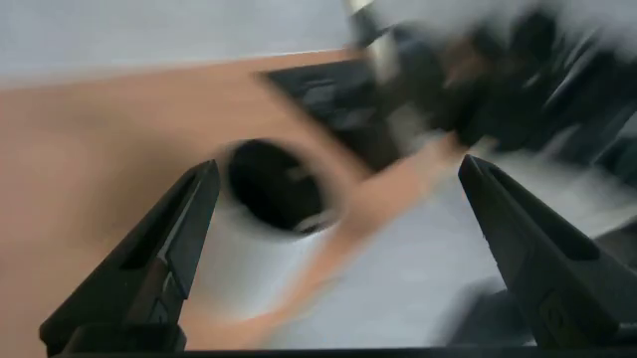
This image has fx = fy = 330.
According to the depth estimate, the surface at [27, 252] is 36.2 cm from the camera.
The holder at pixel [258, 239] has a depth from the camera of 29.7 cm.
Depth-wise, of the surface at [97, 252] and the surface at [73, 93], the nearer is the surface at [97, 252].
